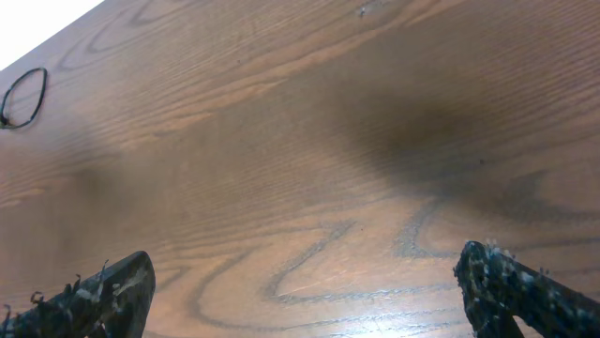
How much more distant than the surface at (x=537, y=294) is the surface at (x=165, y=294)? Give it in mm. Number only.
277

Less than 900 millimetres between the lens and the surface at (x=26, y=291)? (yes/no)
Yes.

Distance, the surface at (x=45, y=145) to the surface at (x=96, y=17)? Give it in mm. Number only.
253

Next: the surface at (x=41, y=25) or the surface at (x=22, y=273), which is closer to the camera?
surface at (x=22, y=273)

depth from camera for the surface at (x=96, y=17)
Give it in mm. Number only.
562

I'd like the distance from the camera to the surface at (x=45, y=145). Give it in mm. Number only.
520

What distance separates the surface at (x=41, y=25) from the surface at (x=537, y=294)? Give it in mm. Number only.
828

